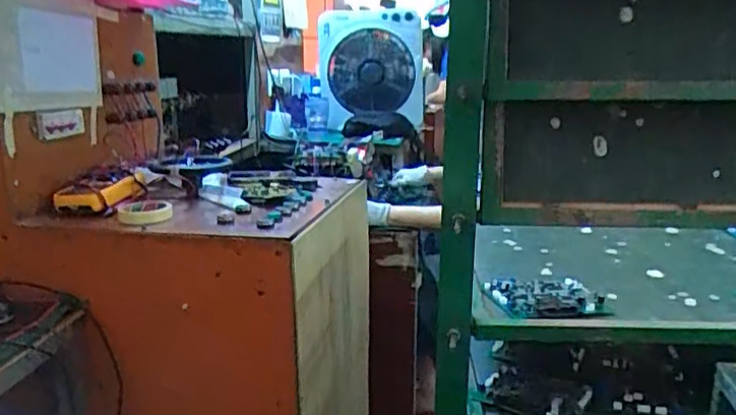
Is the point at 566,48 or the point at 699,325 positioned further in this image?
the point at 566,48

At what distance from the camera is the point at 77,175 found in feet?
3.634

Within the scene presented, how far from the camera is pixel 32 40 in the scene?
1051 mm

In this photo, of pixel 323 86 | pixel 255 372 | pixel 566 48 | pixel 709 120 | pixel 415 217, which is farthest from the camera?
pixel 323 86

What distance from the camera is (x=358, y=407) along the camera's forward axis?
5.085ft

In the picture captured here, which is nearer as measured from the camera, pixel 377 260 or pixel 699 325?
pixel 699 325

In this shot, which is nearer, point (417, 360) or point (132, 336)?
point (132, 336)

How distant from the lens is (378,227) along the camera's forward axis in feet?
5.043

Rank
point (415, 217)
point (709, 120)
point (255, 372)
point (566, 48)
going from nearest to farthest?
point (709, 120) < point (566, 48) < point (255, 372) < point (415, 217)

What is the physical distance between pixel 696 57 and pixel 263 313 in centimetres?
73.2

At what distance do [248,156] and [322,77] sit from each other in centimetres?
60.1

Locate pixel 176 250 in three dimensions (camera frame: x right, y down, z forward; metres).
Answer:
(-0.319, 0.072, 1.021)

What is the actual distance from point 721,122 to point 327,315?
0.741m

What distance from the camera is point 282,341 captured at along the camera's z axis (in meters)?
0.971

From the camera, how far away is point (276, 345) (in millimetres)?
974

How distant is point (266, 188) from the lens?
1.214 metres

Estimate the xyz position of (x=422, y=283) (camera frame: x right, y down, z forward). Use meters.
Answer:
(0.136, 0.189, 1.531)

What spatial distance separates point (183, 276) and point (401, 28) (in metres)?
1.635

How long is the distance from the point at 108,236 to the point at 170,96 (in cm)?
90.7

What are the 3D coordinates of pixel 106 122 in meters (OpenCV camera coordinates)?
(-0.548, -0.178, 1.286)

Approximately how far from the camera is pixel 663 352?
35.46 inches

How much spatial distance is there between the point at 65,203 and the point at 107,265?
0.144m

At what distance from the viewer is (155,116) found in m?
1.406
